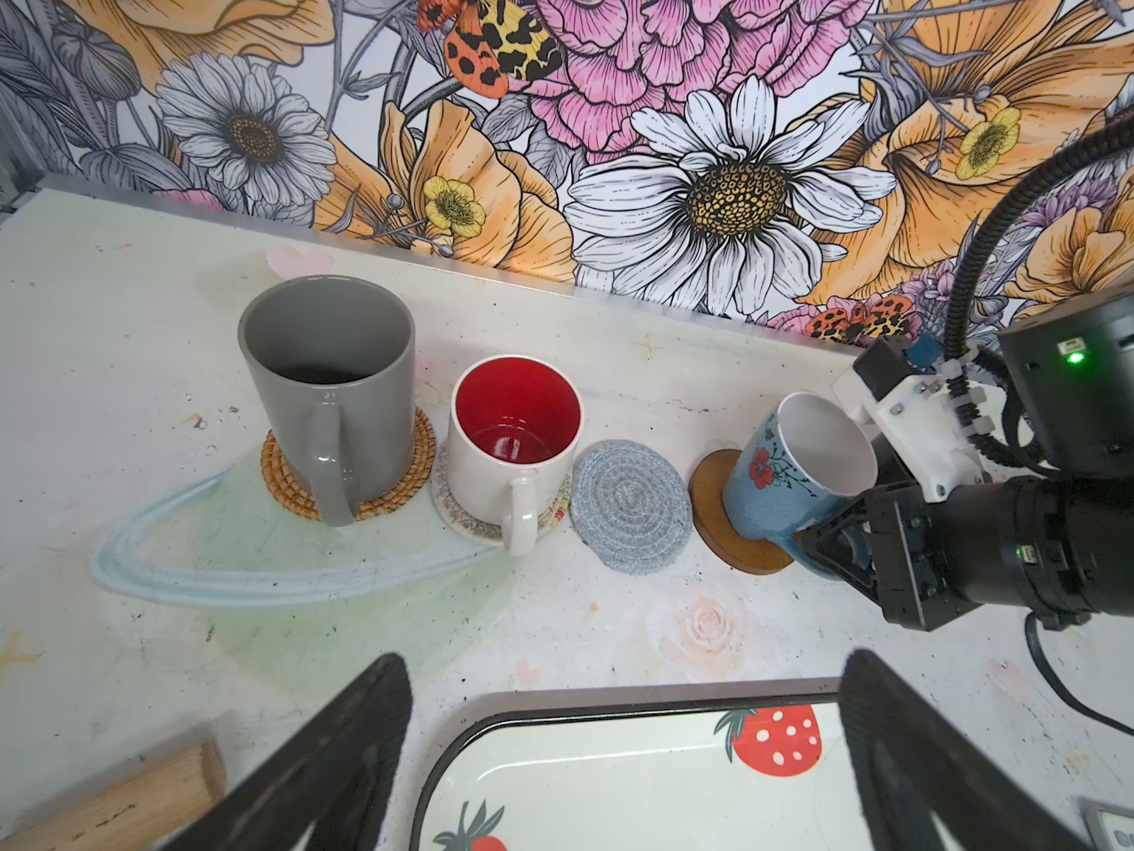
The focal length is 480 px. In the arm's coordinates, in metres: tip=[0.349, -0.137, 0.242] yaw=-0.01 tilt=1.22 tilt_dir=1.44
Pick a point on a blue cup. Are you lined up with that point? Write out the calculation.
Blue cup: at (782, 479)
Going straight down, the gripper lands at: (490, 803)
Error right in the picture ≈ 0.154 m
Error up in the picture ≈ 0.157 m
Picture right, in the arm's axes = (cos(yaw), sin(yaw)) = (cos(-0.01), sin(-0.01)) = (1.000, -0.010)
Picture up, in the arm's axes = (-sin(yaw), cos(yaw)) = (0.010, 1.000)
Move = error right * picture right + error up * picture up = 0.154 * (1.000, -0.010) + 0.157 * (0.010, 1.000) = (0.156, 0.155) m
Target = tip + move = (0.349, -0.137) + (0.156, 0.155) = (0.505, 0.018) m
Length of the move = sqrt(0.156^2 + 0.155^2) = 0.220 m
Lined up (within 0.02 m)? 0.220 >= 0.02, so no
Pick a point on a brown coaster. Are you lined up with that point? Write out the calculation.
Brown coaster: at (717, 508)
Going straight down, the gripper lands at: (490, 803)
Error right in the picture ≈ 0.153 m
Error up in the picture ≈ 0.187 m
Picture right, in the arm's axes = (cos(yaw), sin(yaw)) = (cos(-0.01), sin(-0.01)) = (1.000, -0.010)
Picture up, in the arm's axes = (-sin(yaw), cos(yaw)) = (0.010, 1.000)
Move = error right * picture right + error up * picture up = 0.153 * (1.000, -0.010) + 0.187 * (0.010, 1.000) = (0.155, 0.185) m
Target = tip + move = (0.349, -0.137) + (0.155, 0.185) = (0.504, 0.048) m
Length of the move = sqrt(0.155^2 + 0.185^2) = 0.241 m
Lined up (within 0.02 m)? 0.241 >= 0.02, so no
